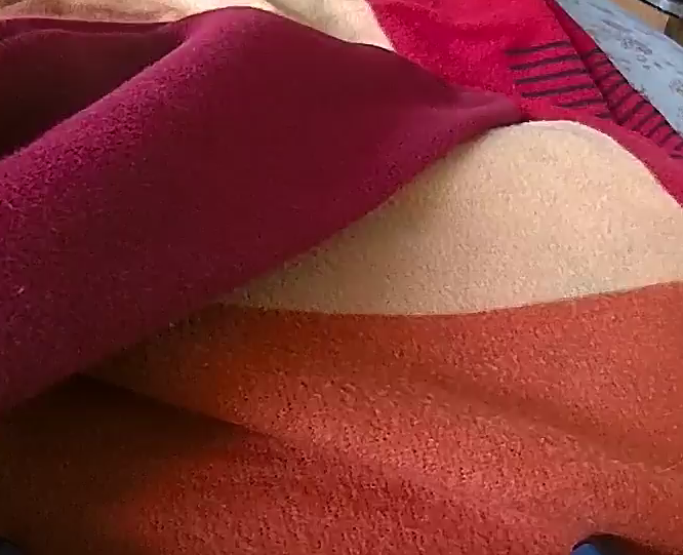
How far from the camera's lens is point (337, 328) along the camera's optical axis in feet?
0.409

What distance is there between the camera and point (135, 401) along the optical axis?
0.363 feet

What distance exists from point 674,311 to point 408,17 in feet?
0.755

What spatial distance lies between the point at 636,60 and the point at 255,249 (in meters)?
0.454

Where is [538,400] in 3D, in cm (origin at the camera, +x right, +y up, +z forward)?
(4.0, -2.4, 12.1)

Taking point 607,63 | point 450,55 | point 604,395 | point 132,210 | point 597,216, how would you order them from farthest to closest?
point 607,63 → point 450,55 → point 597,216 → point 604,395 → point 132,210

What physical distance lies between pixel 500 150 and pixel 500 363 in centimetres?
8.2

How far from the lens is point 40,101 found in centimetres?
10.5

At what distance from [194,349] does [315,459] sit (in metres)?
0.029

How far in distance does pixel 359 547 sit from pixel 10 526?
2.34 inches

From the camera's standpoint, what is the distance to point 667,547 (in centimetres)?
9.4

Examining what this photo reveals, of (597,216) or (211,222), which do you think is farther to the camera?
(597,216)

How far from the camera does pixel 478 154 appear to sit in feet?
0.593

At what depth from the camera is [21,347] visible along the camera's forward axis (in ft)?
0.243

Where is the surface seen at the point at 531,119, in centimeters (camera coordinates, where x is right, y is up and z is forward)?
(7.0, 5.9, 22.2)

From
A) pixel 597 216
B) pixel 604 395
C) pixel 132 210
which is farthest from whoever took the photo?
pixel 597 216

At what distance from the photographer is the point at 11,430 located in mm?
102

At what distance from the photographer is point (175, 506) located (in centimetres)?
9.7

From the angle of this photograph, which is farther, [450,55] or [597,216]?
[450,55]

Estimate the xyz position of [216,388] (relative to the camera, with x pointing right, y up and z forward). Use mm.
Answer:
(-22, -19, 108)

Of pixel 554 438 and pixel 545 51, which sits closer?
pixel 554 438

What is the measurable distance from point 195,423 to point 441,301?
2.33 inches

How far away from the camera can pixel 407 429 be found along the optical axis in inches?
4.20
